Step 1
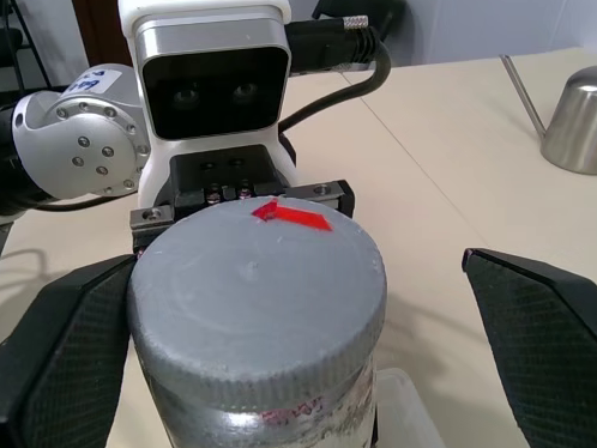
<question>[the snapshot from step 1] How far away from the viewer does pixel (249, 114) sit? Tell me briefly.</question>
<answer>Pixel (249, 114) lies at roughly 166 mm from the camera.</answer>
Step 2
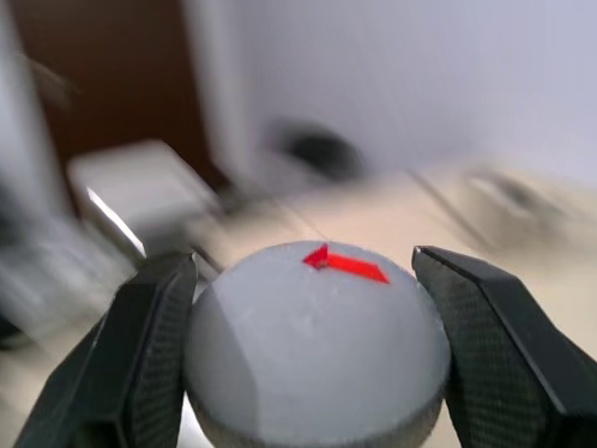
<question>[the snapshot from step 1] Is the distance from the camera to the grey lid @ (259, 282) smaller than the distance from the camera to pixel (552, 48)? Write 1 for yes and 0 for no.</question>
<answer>1</answer>
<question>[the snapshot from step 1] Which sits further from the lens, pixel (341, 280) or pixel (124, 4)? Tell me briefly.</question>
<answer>Looking at pixel (124, 4) and pixel (341, 280), the one further back is pixel (124, 4).</answer>
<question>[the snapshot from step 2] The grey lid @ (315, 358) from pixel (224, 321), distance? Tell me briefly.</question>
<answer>From the grey lid @ (315, 358) to pixel (224, 321) it is 18 mm.</answer>
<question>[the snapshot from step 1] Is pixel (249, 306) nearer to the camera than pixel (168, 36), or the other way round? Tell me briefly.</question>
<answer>Of pixel (249, 306) and pixel (168, 36), the one nearer the lens is pixel (249, 306).</answer>
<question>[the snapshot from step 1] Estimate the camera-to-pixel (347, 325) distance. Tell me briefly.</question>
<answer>The distance between the lens and pixel (347, 325) is 81 mm.</answer>
